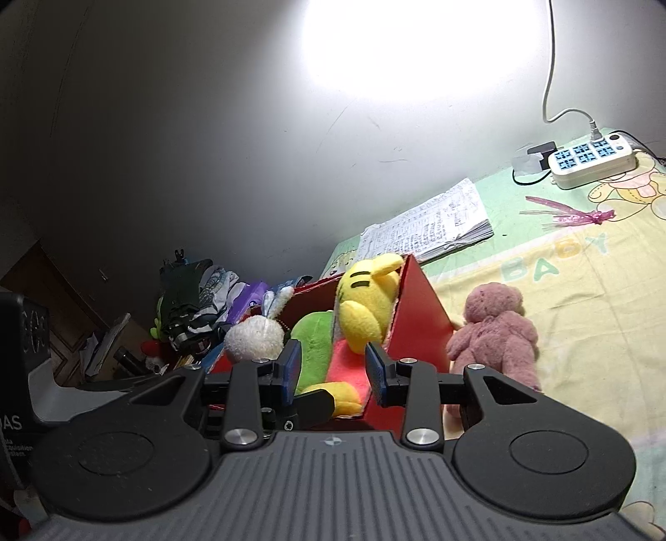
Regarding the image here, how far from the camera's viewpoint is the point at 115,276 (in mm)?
1402

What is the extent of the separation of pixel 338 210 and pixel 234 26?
1.744ft

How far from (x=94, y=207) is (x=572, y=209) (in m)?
1.65

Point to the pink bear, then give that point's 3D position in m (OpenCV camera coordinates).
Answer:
[495, 328], at (0.162, 0.058, 0.282)

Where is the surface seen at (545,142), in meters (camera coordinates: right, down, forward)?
(0.437, -0.268, 0.498)

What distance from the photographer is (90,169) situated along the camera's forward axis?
94.5cm

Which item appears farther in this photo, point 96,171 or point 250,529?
point 96,171

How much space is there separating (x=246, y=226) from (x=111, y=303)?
1.47 metres

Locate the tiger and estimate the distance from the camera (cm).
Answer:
(366, 300), 26.1 cm

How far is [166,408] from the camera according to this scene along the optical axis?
61 millimetres

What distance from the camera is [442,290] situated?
17.23 inches

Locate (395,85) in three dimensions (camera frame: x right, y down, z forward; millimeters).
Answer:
(121, -372, 536)

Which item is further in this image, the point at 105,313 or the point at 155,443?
the point at 105,313

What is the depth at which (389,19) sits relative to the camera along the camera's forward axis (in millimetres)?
445

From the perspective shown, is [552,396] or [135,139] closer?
[552,396]

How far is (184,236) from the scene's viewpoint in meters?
1.01

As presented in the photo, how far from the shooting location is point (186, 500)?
0.04 metres

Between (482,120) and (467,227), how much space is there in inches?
9.96

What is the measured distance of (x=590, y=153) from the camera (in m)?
0.36
